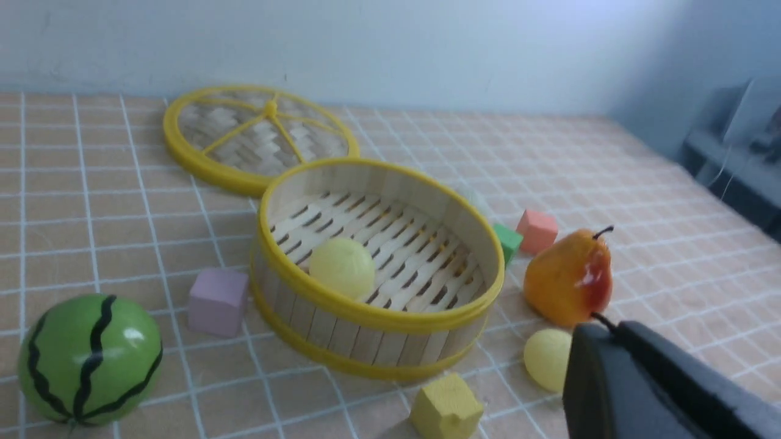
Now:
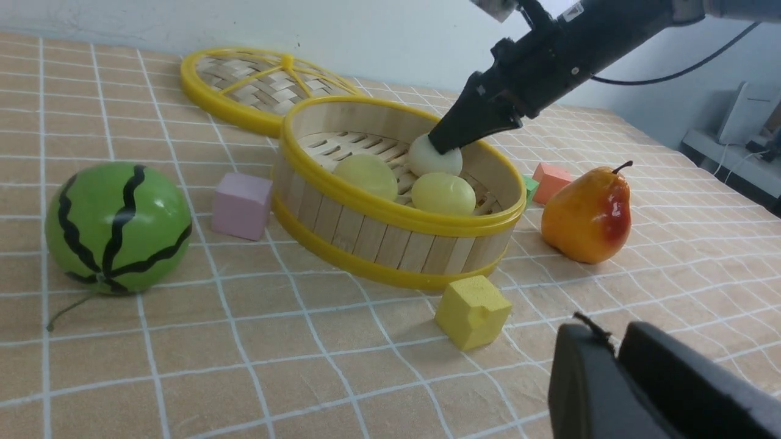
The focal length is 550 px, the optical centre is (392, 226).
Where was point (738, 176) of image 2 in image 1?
[740, 181]
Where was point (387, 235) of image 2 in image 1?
[361, 335]
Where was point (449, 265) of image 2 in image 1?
[425, 356]
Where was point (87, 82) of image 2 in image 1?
[69, 149]
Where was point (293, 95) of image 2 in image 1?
[276, 149]
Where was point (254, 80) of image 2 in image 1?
[236, 134]
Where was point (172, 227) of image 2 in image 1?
[141, 361]
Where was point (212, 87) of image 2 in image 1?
[194, 146]
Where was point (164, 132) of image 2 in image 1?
[145, 205]
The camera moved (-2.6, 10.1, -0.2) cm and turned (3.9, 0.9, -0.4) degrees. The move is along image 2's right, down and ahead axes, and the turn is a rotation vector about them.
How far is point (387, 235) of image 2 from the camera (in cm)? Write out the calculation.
Same point in image 1: (361, 335)
Lens distortion: small
With the camera's turn undone = (361, 335) rotated by (-3.9, -0.9, 0.4) degrees = (351, 374)
Disparity in y = 374 - 235 = 139 px
Pixels from centre = 374 - 226 = 148 px
Depth = (focal length * move down - pixels from centre * move ahead) / disparity = (550 * 10.1 - 148 * (-0.2)) / 139 = (5555 - (-29.6)) / 139 = 5584.6 / 139 = 40.2 cm
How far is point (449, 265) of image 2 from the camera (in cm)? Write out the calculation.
Same point in image 1: (425, 356)
Lens distortion: small
With the camera's turn undone = (425, 356) rotated by (-3.9, -0.9, 0.4) degrees = (416, 396)
Disparity in y = 396 - 265 = 131 px
Pixels from centre = 396 - 226 = 170 px
Depth = (focal length * move down - pixels from centre * move ahead) / disparity = (550 * 10.1 - 170 * (-0.2)) / 131 = (5555 - (-34)) / 131 = 5589 / 131 = 42.7 cm
